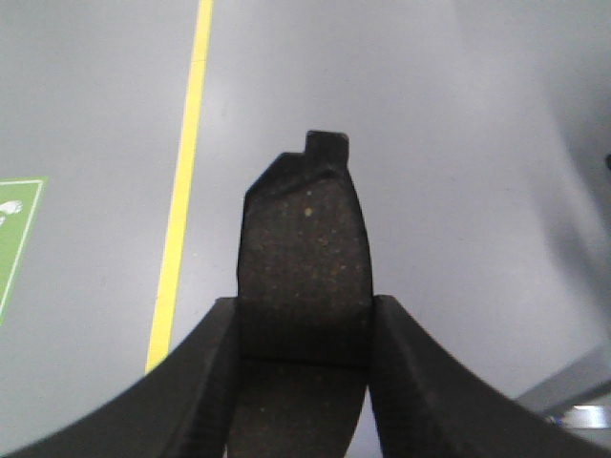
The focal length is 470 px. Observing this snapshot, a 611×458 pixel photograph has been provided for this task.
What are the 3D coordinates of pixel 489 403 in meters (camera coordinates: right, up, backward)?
(0.030, -0.031, -0.077)

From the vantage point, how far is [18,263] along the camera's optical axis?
54.85 inches

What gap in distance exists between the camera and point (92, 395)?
117.6cm

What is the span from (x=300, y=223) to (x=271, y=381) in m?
0.04

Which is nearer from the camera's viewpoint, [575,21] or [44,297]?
[44,297]

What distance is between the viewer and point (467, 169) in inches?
55.68

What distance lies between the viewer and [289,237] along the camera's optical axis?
0.394ft

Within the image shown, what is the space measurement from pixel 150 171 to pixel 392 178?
2.484ft

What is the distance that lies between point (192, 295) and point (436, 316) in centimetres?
64.5

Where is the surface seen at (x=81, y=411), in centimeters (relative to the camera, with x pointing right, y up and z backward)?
(-54.2, -48.5, -115.5)

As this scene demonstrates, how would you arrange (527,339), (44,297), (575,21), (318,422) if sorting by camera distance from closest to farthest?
(318,422) < (527,339) < (44,297) < (575,21)

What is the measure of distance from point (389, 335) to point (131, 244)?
4.506 ft

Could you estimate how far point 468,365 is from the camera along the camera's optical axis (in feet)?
3.73

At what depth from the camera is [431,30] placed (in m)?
1.71

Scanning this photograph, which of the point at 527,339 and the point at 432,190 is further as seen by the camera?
the point at 432,190

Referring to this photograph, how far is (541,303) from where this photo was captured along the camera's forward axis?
47.25 inches

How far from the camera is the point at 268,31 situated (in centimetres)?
178.2

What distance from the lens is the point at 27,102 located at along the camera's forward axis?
1.71 meters

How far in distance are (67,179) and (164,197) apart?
1.115 feet

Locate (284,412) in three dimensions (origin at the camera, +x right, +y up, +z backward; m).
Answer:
(-0.005, -0.052, -0.124)

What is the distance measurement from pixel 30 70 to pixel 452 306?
1715 mm

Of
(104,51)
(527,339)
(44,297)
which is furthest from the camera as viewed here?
(104,51)
